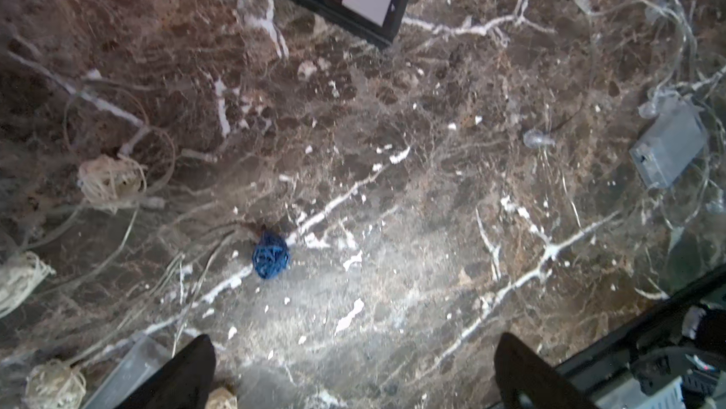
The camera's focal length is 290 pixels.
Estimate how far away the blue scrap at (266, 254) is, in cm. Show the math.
Physical size ≈ 2.5 cm
Edge pixels: (254, 249), (287, 265)
Size in the image = √((287 - 254)² + (265 - 249)²) = 37 px
Depth = focal length · physical size / size in the image = 290 · 2.5 / 37 = 19.6 cm
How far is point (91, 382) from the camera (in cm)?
19.8
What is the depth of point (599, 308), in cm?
31.4
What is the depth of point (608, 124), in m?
0.310
